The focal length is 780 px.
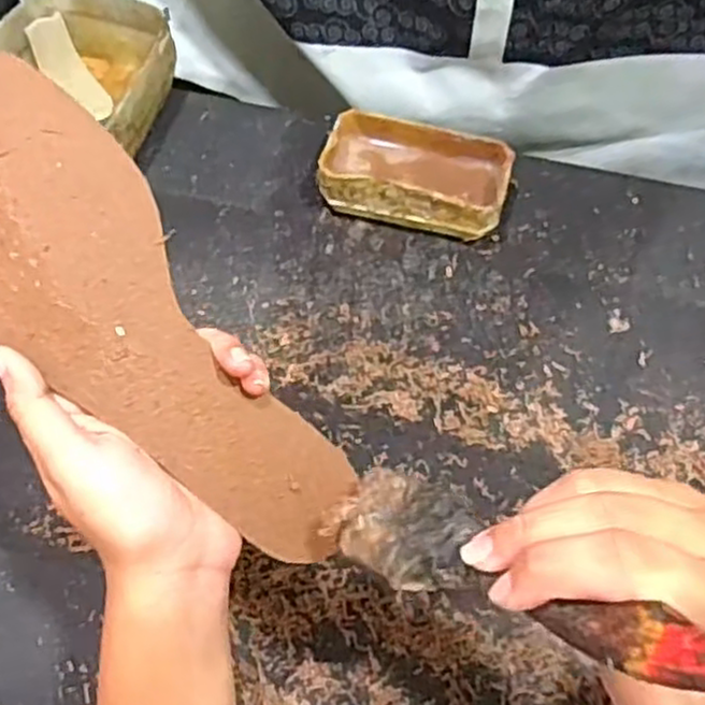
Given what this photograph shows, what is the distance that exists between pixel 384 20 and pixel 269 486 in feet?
1.699

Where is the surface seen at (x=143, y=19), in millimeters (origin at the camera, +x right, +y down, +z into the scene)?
(-160, -254, 585)

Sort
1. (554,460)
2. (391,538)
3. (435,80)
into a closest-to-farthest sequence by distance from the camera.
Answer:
(391,538) → (554,460) → (435,80)

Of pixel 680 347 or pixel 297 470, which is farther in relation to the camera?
pixel 680 347

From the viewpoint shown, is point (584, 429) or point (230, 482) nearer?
point (230, 482)

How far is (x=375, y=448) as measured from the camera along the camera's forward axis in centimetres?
48.6

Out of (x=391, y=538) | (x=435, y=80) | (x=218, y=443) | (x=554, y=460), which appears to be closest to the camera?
(x=391, y=538)

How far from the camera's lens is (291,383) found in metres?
0.520

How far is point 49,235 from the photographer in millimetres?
295

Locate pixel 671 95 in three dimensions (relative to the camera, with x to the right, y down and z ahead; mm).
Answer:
(299, -242, 743)

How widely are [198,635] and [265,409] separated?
9.0 centimetres

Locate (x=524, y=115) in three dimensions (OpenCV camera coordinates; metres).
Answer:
(0.166, -0.229, 0.758)

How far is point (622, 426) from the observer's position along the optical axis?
0.515 m

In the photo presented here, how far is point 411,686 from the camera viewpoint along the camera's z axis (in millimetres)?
422

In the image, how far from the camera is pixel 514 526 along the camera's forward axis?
238 mm

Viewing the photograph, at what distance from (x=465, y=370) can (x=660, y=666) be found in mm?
343

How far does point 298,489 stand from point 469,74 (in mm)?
523

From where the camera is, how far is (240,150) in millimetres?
591

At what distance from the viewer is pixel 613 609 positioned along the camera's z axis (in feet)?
0.701

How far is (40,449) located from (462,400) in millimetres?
305

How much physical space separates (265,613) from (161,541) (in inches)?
6.97

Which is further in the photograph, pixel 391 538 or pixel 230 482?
pixel 230 482

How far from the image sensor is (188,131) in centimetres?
60.5
